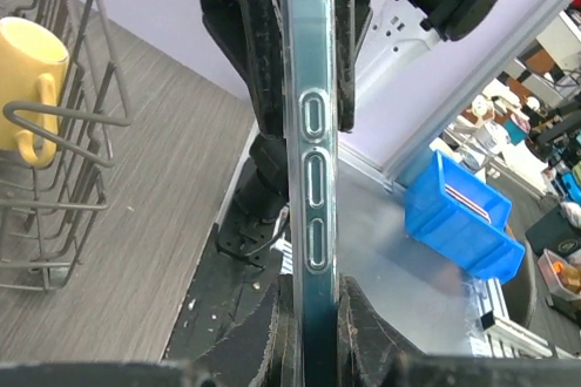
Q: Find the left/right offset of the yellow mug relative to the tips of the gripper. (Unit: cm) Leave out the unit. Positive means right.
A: -27.3
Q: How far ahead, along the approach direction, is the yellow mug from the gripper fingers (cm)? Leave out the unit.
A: 26.2
